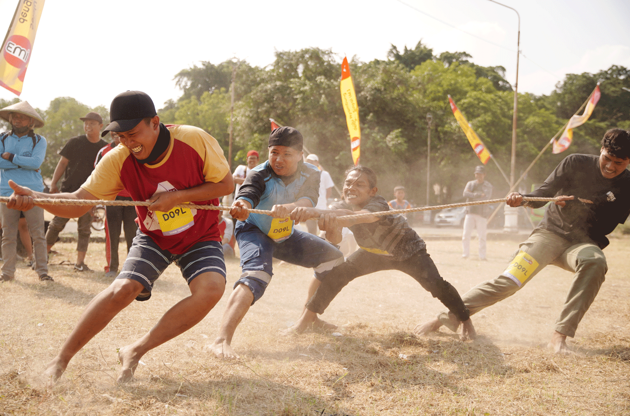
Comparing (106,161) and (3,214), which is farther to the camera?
(3,214)

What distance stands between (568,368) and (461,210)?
60.5 feet

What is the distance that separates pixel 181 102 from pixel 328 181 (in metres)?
46.7

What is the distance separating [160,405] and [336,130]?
2319 cm

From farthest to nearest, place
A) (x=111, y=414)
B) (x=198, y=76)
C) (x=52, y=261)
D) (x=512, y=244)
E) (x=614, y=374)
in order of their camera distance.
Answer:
(x=198, y=76)
(x=512, y=244)
(x=52, y=261)
(x=614, y=374)
(x=111, y=414)

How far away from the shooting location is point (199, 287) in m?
2.60

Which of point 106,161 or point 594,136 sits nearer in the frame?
point 106,161

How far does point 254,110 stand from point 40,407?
26307 millimetres

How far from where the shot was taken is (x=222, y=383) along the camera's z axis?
2.65 meters

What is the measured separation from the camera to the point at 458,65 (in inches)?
1551

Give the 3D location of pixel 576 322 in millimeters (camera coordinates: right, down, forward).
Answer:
(2189, 960, 3645)

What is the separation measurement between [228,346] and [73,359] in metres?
1.03

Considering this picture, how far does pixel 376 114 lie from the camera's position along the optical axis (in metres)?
26.1

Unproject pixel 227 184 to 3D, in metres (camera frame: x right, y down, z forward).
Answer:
(-0.57, -0.15, 2.83)

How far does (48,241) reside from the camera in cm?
643

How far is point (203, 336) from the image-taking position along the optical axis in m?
3.63

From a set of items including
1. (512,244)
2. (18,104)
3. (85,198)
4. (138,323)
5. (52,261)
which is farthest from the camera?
(512,244)

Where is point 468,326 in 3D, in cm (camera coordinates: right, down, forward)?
(137, 107, 390)

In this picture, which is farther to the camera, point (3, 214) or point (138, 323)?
point (3, 214)

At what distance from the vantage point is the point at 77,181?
6082 mm

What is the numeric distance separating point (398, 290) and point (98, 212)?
13.7 metres

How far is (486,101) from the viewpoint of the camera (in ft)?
98.9

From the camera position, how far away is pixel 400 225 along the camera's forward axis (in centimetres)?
376
